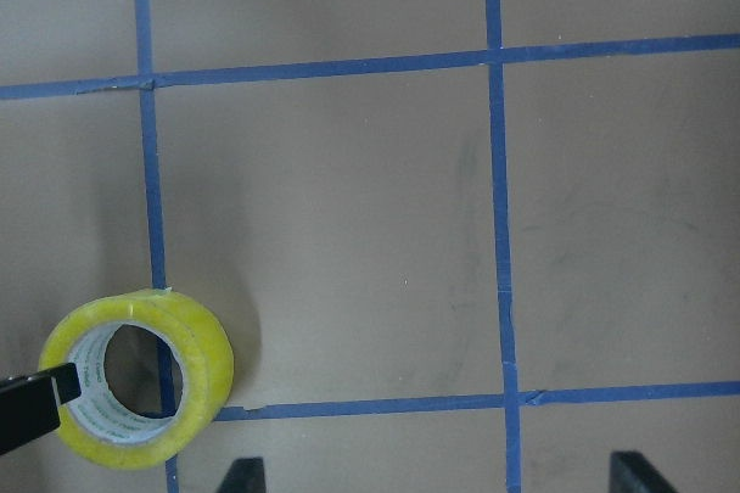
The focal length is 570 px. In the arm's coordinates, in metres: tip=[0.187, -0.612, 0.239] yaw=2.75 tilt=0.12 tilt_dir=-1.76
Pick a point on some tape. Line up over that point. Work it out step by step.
Tape: pixel (112, 436)
Where the gripper would land: (419, 347)
Error right in the picture ≈ -0.202 m
Error up in the picture ≈ -0.049 m
Picture right, in the arm's axes = (cos(yaw), sin(yaw)) = (cos(2.75), sin(2.75)) = (-0.924, 0.382)
Picture up, in the arm's axes = (-sin(yaw), cos(yaw)) = (-0.382, -0.924)
Move = error right × picture right + error up × picture up = -0.202 × (-0.924, 0.382) + (-0.049) × (-0.382, -0.924) = (0.205, -0.032) m
New position = tip + move = (0.187, -0.612) + (0.205, -0.032) = (0.392, -0.644) m
Length of the move = √(0.205² + (-0.032)²) = 0.207 m
Lined up already (within 0.02 m)? 0.207 ≥ 0.02, so no
